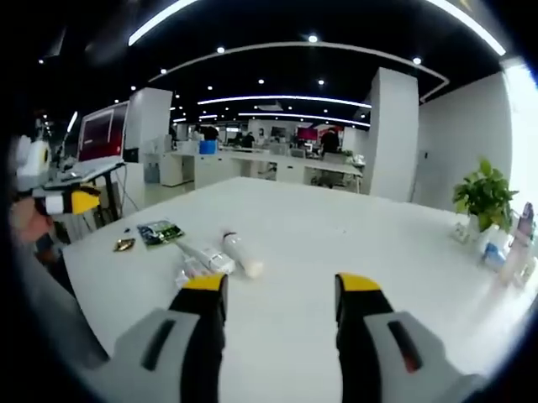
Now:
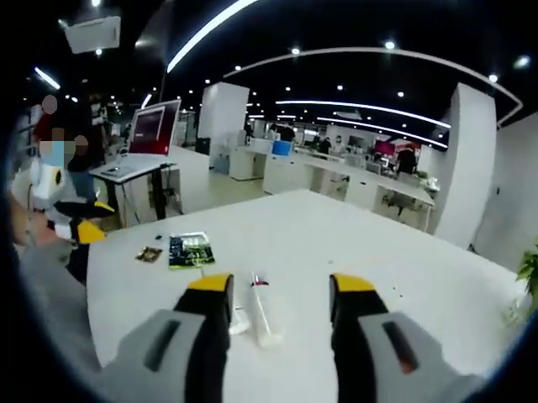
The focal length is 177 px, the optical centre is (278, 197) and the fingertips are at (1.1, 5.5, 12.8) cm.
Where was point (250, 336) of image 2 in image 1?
[236, 275]
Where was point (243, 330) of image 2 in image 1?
[229, 272]
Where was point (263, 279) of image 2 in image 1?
[231, 231]
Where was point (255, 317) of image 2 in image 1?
[236, 257]
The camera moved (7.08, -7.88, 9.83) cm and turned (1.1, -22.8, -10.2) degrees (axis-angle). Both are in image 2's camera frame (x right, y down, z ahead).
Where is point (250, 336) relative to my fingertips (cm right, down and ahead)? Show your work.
Match in image 1: (236, 275)
Lens distortion: too large to triangulate
Estimated depth ≈ 22.4 cm
Right of the camera ≈ -4.7 cm
Down from the camera ≈ 23.3 cm
From the fingertips = (right, down, depth) − fingertips = (-4.7, 23.3, 22.4) − (1.1, 5.5, 12.8) = (-5.8, 17.8, 9.6) cm
Would closing now pinch that exact spot? no
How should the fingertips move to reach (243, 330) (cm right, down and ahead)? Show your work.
Match in image 1: (229, 272)
Lens distortion: too large to triangulate
Estimated depth ≈ 22.3 cm
Right of the camera ≈ -5.7 cm
Down from the camera ≈ 21.8 cm
From the fingertips = (right, down, depth) − fingertips = (-5.7, 21.8, 22.3) − (1.1, 5.5, 12.8) = (-6.8, 16.3, 9.5) cm
Would closing now pinch that exact spot? no
